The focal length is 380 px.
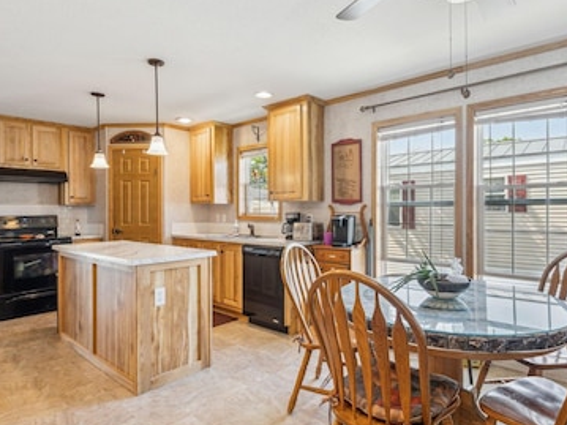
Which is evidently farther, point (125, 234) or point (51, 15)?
point (125, 234)

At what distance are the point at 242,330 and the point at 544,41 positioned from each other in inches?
144

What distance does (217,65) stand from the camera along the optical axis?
3244 mm

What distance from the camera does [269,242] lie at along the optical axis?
4.16 m

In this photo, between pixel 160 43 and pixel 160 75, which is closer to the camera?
pixel 160 43

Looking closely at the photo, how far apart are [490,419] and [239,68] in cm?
300

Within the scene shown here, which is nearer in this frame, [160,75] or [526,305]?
[526,305]

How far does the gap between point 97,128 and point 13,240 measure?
74.0 inches

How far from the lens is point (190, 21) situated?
248cm

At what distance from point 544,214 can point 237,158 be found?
376cm

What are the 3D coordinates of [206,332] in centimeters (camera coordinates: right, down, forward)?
(-60, 94, 308)

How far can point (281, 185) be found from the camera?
4.38 metres

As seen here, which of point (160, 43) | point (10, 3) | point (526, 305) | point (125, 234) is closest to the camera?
point (526, 305)

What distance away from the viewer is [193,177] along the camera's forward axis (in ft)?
18.7

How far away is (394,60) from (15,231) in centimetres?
501

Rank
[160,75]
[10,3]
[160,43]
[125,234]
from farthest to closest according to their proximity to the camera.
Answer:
1. [125,234]
2. [160,75]
3. [160,43]
4. [10,3]

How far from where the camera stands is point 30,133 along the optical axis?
520 centimetres

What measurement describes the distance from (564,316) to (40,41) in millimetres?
3619

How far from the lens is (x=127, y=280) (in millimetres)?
2753

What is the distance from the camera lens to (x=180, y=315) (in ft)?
9.61

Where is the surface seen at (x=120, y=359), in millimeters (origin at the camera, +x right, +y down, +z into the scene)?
(-1161, 1052, 2863)

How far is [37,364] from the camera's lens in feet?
10.6

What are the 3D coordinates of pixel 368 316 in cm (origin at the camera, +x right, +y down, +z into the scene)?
(36, 43, 160)
